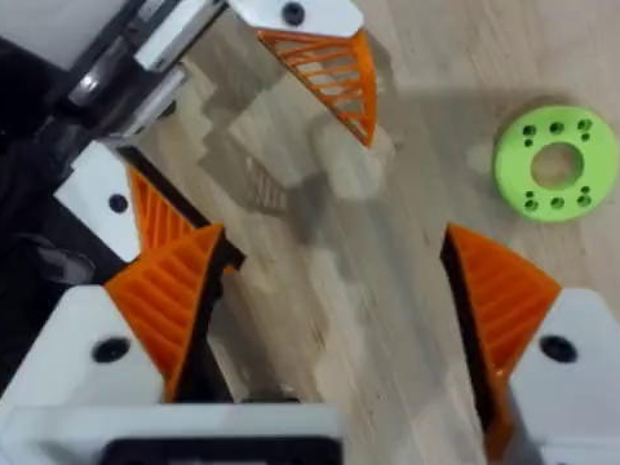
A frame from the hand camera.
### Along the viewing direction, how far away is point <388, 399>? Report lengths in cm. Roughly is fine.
Around 46 cm

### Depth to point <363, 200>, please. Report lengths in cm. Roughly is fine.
Around 41 cm

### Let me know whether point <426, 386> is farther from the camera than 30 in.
No

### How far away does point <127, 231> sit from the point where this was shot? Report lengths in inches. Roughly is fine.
Around 10 in

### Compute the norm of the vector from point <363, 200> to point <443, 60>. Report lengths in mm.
Around 130 mm

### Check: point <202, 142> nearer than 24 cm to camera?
No

